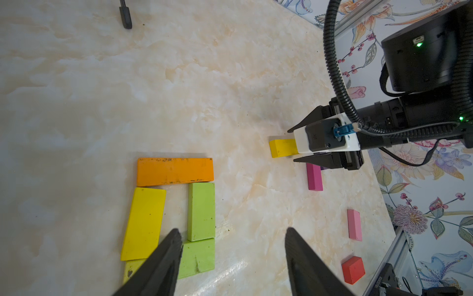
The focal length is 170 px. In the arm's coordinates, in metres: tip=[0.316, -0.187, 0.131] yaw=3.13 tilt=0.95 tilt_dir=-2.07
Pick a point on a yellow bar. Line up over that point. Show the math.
Yellow bar: at (143, 222)
Going straight down, the gripper lands at: (176, 222)
Offset right in the picture ≈ -0.036 m
Offset up in the picture ≈ 0.003 m
Picture right, in the arm's axes = (cos(yaw), sin(yaw)) = (cos(3.13), sin(3.13)) = (-1.000, 0.012)
Picture up, in the arm's axes = (-sin(yaw), cos(yaw)) = (-0.012, -1.000)
Move = offset right × picture right + offset up × picture up = -0.036 × (-1.000, 0.012) + 0.003 × (-0.012, -1.000) = (0.036, -0.003) m
New position = tip + move = (0.316, -0.187) + (0.036, -0.003) = (0.352, -0.190) m
Distance to move = √(0.036² + (-0.003)²) = 0.036 m
Lined up already (within 0.02 m)? 0.036 ≥ 0.02, so no
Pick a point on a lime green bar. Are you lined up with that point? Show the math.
Lime green bar: at (201, 212)
Going straight down, the gripper lands at: (176, 222)
Offset right in the picture ≈ 0.024 m
Offset up in the picture ≈ 0.010 m
Picture right, in the arm's axes = (cos(yaw), sin(yaw)) = (cos(3.13), sin(3.13)) = (-1.000, 0.012)
Picture up, in the arm's axes = (-sin(yaw), cos(yaw)) = (-0.012, -1.000)
Move = offset right × picture right + offset up × picture up = 0.024 × (-1.000, 0.012) + 0.010 × (-0.012, -1.000) = (-0.024, -0.010) m
New position = tip + move = (0.316, -0.187) + (-0.024, -0.010) = (0.292, -0.197) m
Distance to move = √((-0.024)² + (-0.010)²) = 0.026 m
Lined up (within 0.02 m)? 0.026 ≥ 0.02, so no
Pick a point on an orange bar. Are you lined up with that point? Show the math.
Orange bar: at (175, 171)
Going straight down, the gripper lands at: (176, 222)
Offset right in the picture ≈ -0.012 m
Offset up in the picture ≈ 0.052 m
Picture right, in the arm's axes = (cos(yaw), sin(yaw)) = (cos(3.13), sin(3.13)) = (-1.000, 0.012)
Picture up, in the arm's axes = (-sin(yaw), cos(yaw)) = (-0.012, -1.000)
Move = offset right × picture right + offset up × picture up = -0.012 × (-1.000, 0.012) + 0.052 × (-0.012, -1.000) = (0.011, -0.052) m
New position = tip + move = (0.316, -0.187) + (0.011, -0.052) = (0.327, -0.239) m
Distance to move = √(0.011² + (-0.052)²) = 0.053 m
Lined up (within 0.02 m)? 0.053 ≥ 0.02, so no
